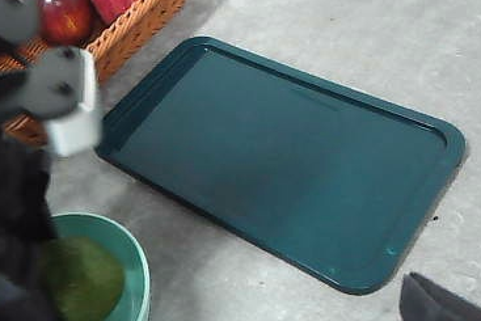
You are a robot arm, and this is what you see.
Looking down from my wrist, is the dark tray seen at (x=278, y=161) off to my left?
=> no
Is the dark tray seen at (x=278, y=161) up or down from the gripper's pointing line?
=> down
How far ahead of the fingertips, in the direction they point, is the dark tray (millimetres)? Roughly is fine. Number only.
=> 320
